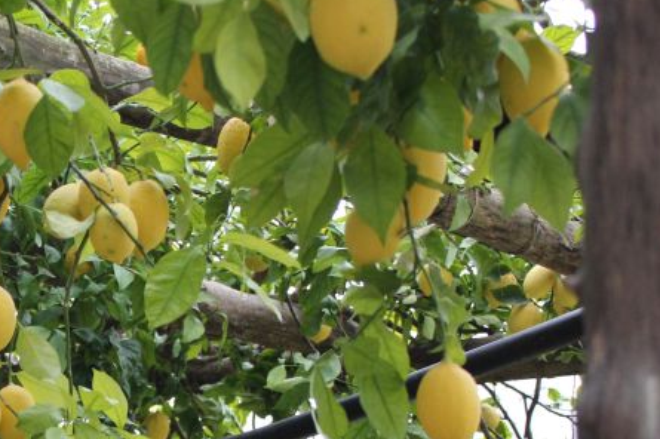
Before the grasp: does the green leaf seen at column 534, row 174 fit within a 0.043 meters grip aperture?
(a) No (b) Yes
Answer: (a)
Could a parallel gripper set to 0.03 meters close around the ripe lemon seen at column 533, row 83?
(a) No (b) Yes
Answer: (a)
